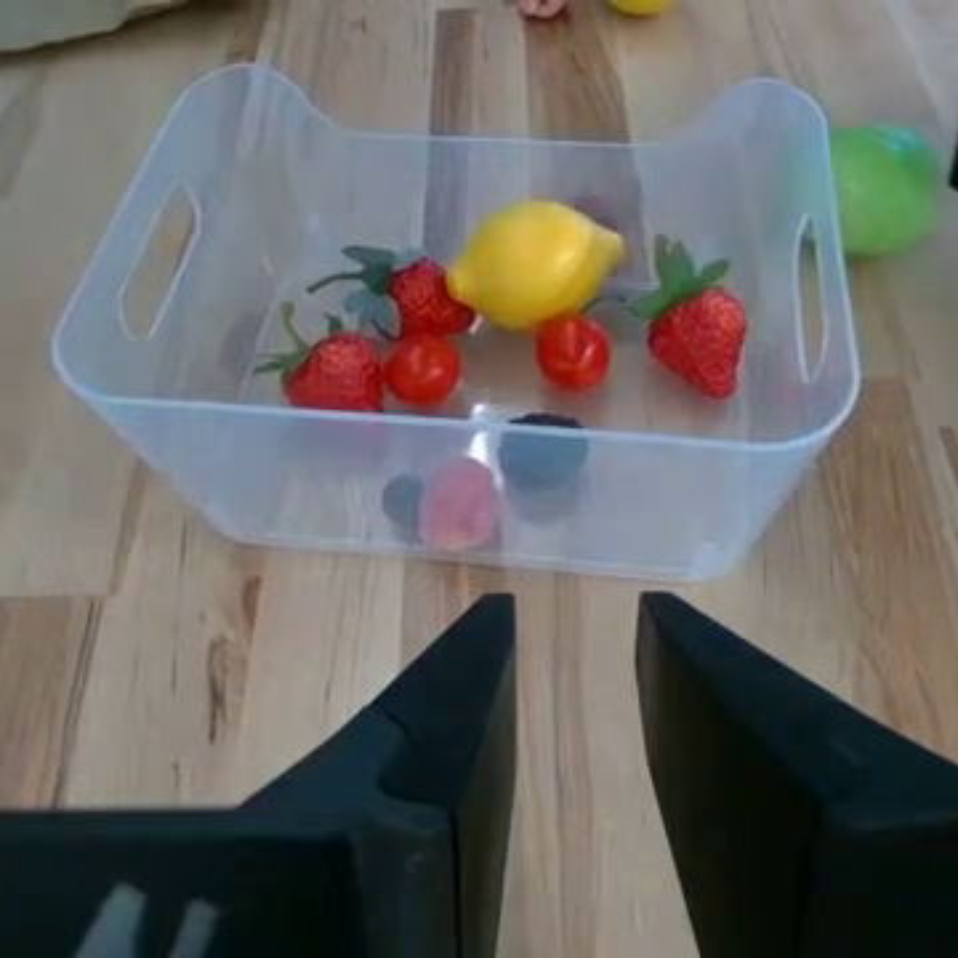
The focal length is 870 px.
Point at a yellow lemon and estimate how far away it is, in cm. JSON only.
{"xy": [533, 262], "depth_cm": 27.6}
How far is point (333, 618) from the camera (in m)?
0.260
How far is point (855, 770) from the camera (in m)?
0.063
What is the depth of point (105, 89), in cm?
40.8
